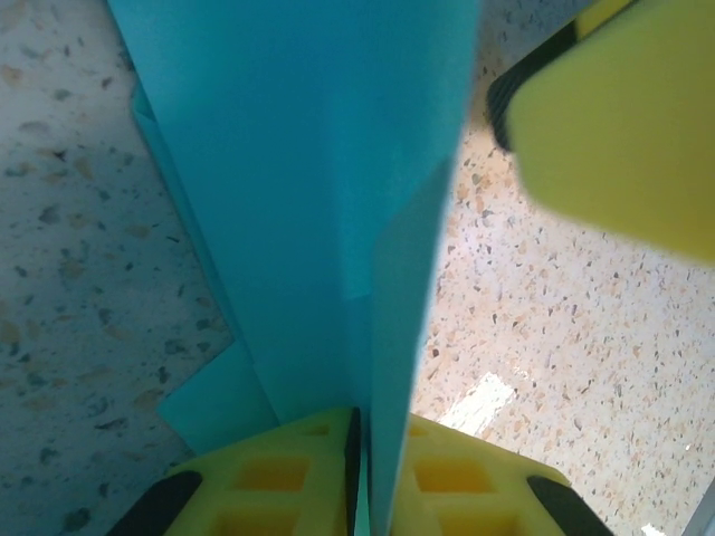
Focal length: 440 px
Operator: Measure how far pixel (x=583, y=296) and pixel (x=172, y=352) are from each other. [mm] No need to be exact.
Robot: 124 mm
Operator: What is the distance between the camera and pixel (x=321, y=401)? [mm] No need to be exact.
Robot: 89 mm
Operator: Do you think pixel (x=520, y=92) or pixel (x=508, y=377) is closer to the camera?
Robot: pixel (x=520, y=92)
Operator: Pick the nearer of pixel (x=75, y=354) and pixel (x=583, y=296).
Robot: pixel (x=75, y=354)
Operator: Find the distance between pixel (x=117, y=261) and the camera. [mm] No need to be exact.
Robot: 69 mm
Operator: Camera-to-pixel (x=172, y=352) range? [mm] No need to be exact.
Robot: 74 mm
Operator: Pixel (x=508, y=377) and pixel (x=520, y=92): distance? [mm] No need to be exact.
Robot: 92 mm
